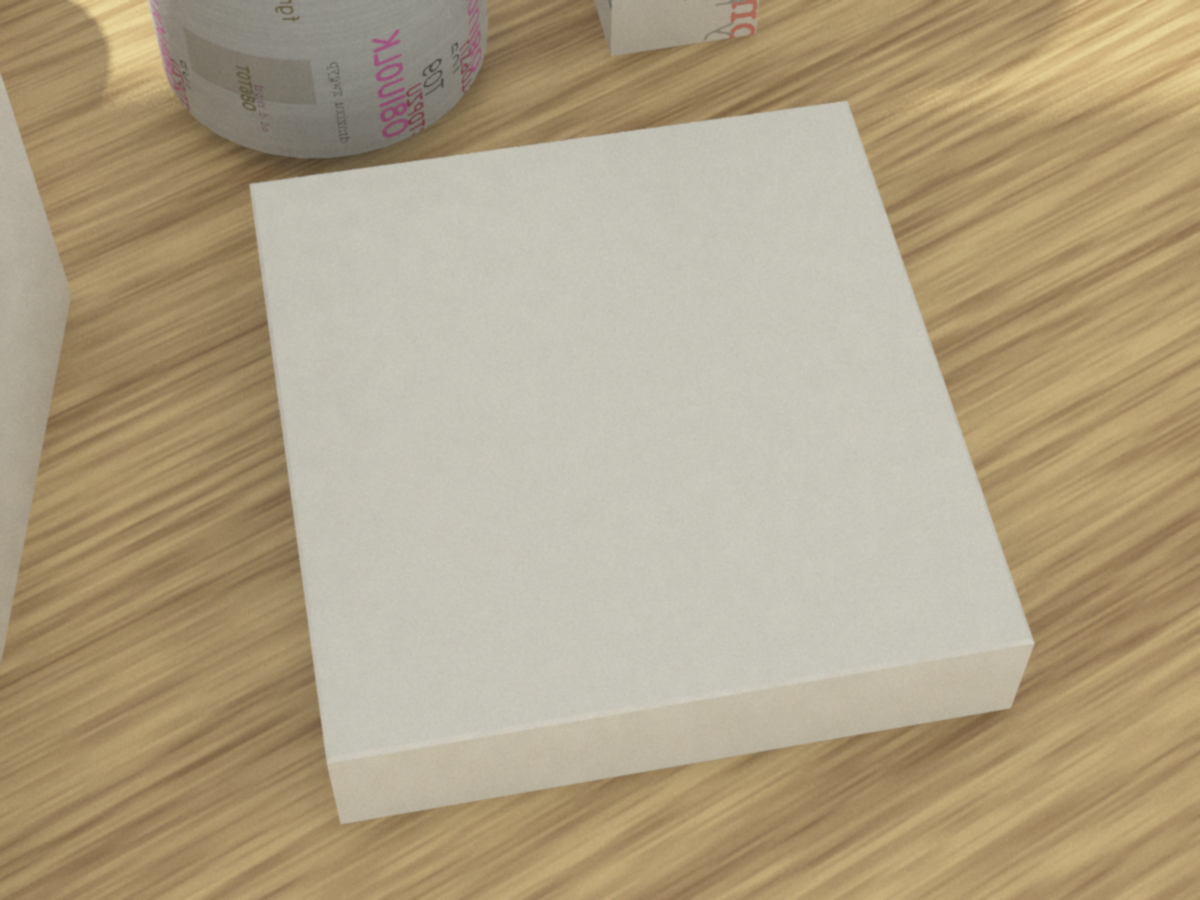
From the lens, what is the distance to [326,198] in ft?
1.491

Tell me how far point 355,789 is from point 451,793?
1.9 centimetres

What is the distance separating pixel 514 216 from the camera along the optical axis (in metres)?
0.452

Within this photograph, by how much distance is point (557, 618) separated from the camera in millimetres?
399

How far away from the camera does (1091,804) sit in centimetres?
40.9

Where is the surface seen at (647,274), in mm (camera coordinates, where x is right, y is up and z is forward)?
(10, 36, 444)

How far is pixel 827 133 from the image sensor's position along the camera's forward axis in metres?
0.466

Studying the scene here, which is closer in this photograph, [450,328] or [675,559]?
[675,559]

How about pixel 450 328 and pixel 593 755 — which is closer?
pixel 593 755

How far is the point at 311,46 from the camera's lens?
46.0 cm

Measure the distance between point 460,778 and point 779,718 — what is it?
61 mm

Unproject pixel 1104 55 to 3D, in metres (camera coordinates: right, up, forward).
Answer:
(0.122, 0.095, 0.518)

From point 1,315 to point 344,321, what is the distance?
0.221 feet

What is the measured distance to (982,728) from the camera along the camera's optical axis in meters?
0.418

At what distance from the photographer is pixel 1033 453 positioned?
0.454 m

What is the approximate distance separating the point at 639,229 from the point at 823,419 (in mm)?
60

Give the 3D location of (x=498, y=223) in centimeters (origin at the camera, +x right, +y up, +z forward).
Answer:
(-2.1, 4.8, 45.1)

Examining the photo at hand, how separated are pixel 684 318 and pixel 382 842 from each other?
121mm

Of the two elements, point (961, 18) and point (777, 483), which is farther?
point (961, 18)

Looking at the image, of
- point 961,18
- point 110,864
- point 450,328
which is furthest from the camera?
point 961,18

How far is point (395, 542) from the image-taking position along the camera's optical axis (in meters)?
0.407

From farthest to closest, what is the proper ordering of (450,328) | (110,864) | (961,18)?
(961,18), (450,328), (110,864)

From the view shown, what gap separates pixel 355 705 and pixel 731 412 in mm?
96
